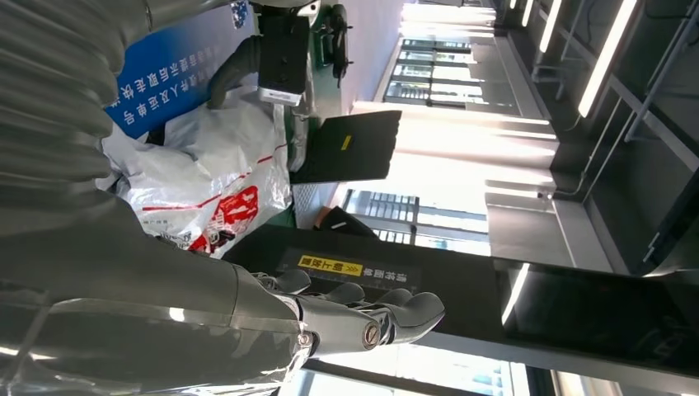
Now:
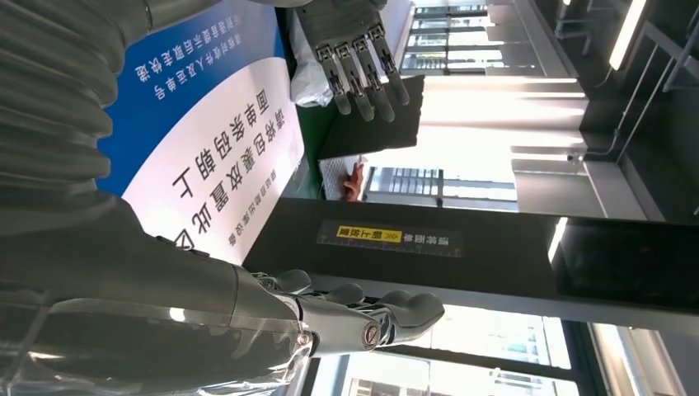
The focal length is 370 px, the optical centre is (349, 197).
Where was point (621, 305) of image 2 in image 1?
[562, 352]
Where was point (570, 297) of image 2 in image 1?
[516, 341]
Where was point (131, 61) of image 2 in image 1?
hidden
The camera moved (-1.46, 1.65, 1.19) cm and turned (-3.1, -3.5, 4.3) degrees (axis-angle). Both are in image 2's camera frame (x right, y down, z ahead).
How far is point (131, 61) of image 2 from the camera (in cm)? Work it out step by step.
Same point in image 1: hidden, so can't triangulate
Depth by eye: about 27.7 cm
